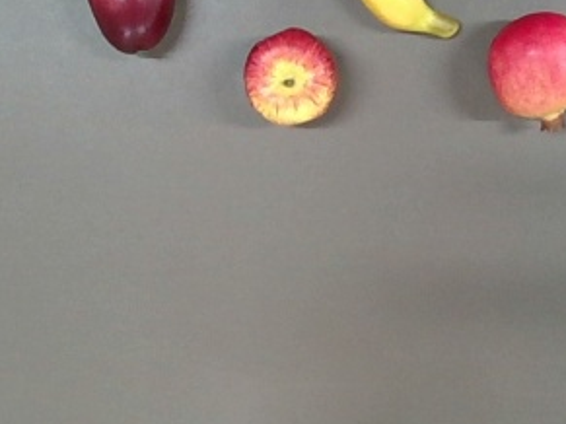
Prompt: In this frame rotated by 180 degrees, is the pomegranate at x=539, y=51 to the left or right of the apple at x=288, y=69?
Response: left

Prompt: If the pomegranate rolls and bumps the apple, does the apple get pushed right or left as the camera sees it?
Response: left

